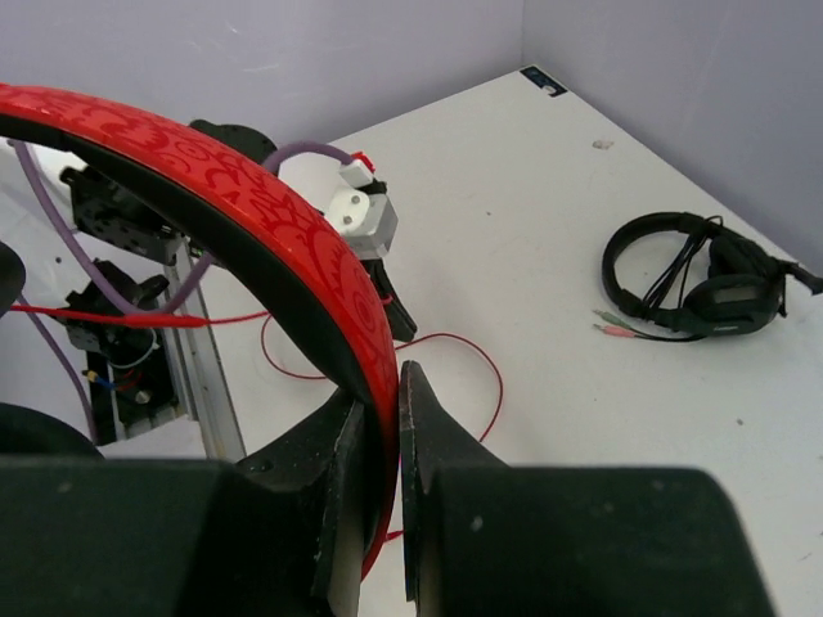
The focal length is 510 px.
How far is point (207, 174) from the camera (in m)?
0.09
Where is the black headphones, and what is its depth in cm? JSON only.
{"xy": [741, 296], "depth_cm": 52.2}
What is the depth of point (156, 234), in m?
0.37
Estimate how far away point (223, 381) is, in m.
0.62
